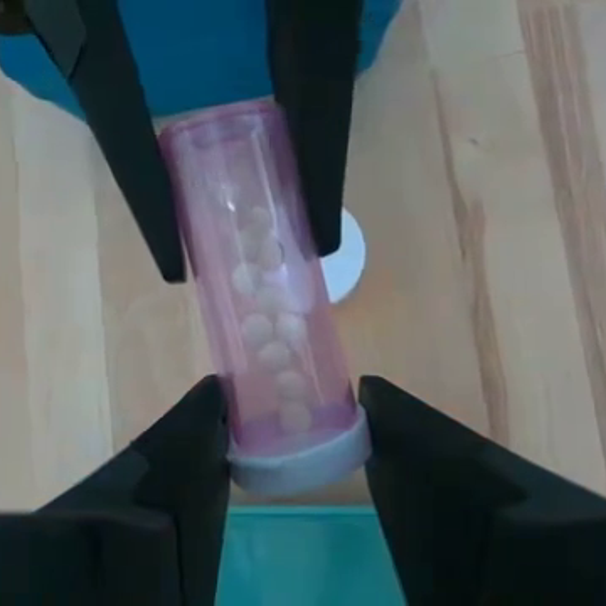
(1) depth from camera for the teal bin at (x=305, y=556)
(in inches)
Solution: 10.2
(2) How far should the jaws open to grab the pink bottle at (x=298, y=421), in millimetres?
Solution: 22
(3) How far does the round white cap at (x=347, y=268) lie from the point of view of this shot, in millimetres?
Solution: 208
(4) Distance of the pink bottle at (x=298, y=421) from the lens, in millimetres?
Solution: 90
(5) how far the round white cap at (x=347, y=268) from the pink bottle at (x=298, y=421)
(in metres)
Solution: 0.126
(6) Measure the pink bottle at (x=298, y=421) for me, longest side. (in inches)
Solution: 2.6
